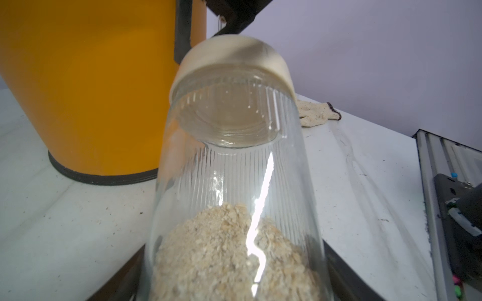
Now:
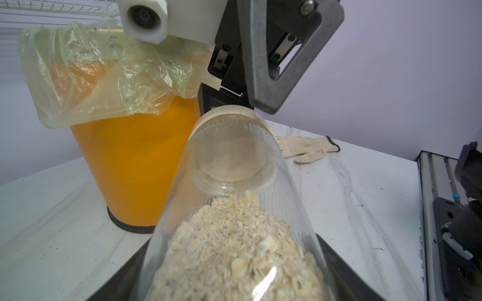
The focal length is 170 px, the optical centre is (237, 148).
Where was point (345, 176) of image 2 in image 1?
[346, 145]
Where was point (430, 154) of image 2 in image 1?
[427, 133]
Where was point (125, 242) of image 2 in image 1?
[72, 192]
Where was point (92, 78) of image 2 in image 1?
out of view
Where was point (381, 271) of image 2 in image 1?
[388, 244]
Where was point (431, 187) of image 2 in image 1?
[430, 164]
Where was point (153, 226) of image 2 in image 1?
[113, 176]
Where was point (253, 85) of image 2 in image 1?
moved
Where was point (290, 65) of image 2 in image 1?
moved
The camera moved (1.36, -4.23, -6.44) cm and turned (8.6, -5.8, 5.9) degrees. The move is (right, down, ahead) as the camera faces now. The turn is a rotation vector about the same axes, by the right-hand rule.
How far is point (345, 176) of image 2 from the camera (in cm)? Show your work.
Match in image 1: (346, 145)
Lens distortion: small
With the camera's turn undone = (346, 145) rotated by (-8.6, 5.8, -5.9) degrees = (373, 158)
Disparity in x = 373 − 345 = 28 px
Pixels from centre = 373 − 237 = 136 px
Depth = (focal length × move right − pixels from centre × move ahead) / disparity = (170 × 1.36 − 136 × (-6.44)) / 28 = (231.2 − (-875.84)) / 28 = 1107.04 / 28 = 39.5 cm
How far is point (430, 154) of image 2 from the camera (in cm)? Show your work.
Match in image 1: (427, 133)
Lens distortion: small
With the camera's turn undone = (427, 133) rotated by (-8.6, 5.8, -5.9) degrees = (466, 136)
Disparity in x = 466 − 430 = 36 px
Pixels from centre = 466 − 237 = 229 px
Depth = (focal length × move right − pixels from centre × move ahead) / disparity = (170 × 1.36 − 229 × (-6.44)) / 36 = (231.2 − (-1474.76)) / 36 = 1705.96 / 36 = 47.4 cm
